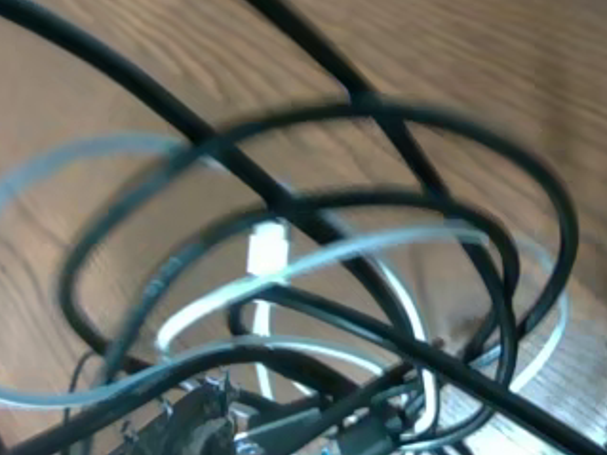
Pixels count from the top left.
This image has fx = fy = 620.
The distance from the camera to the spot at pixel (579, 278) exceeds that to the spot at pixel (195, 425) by 17 centimetres.
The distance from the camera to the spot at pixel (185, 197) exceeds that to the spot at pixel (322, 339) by 12 centimetres.
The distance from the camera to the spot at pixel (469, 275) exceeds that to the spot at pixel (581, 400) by 5 centimetres.
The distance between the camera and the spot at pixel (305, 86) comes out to 41 centimetres.
